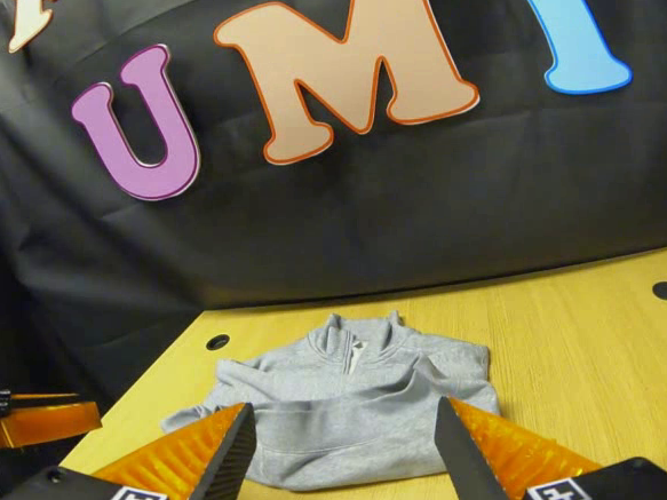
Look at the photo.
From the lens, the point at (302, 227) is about 679 millimeters away.
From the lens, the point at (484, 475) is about 83 millimeters away.
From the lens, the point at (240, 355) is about 649 millimeters away.
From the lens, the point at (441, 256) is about 651 millimeters away.
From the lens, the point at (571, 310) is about 475 millimeters away.
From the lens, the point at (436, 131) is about 558 millimeters away.
